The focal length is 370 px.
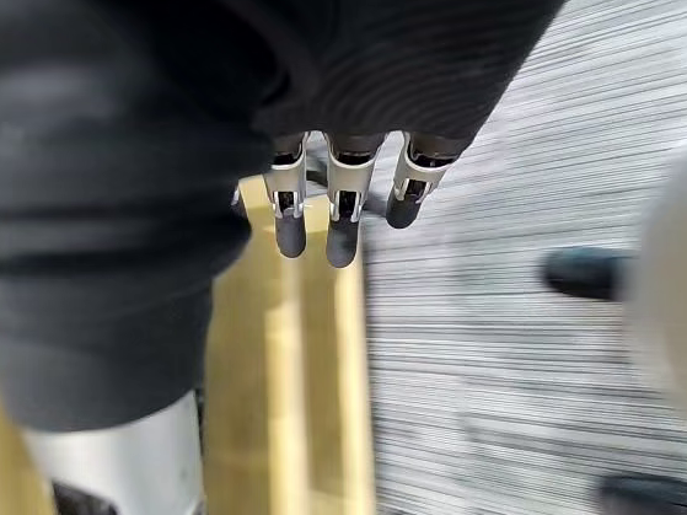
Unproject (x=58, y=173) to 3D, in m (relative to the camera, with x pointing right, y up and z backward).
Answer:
(-0.031, 0.009, -0.038)

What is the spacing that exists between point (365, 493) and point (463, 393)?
0.21 metres

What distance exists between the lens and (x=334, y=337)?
57.2cm

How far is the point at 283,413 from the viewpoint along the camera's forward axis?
1.333ft

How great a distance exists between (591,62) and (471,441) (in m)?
0.56

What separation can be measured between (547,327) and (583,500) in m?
0.23

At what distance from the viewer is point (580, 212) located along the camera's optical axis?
52.5 centimetres

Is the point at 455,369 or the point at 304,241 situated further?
the point at 455,369

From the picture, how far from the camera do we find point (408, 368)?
2.027ft

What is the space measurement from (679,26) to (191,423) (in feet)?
2.29

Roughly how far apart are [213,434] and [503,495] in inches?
16.73

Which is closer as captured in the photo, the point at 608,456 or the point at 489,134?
the point at 608,456

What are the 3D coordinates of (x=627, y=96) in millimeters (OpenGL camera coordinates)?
(367, 208, -513)

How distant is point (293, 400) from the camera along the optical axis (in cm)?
40.7

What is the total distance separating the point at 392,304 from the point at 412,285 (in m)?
0.05

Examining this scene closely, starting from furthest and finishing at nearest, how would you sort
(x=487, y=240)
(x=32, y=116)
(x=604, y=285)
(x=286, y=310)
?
(x=487, y=240)
(x=604, y=285)
(x=286, y=310)
(x=32, y=116)

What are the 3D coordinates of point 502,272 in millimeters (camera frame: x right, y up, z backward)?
(233, -23, -565)

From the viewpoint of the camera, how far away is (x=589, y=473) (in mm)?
494

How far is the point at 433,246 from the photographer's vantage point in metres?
0.61

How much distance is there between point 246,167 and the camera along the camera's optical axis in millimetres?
55

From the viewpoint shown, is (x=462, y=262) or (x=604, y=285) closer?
(x=604, y=285)

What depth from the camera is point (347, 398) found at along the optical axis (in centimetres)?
55.6

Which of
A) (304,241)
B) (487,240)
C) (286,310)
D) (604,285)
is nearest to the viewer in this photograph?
(304,241)
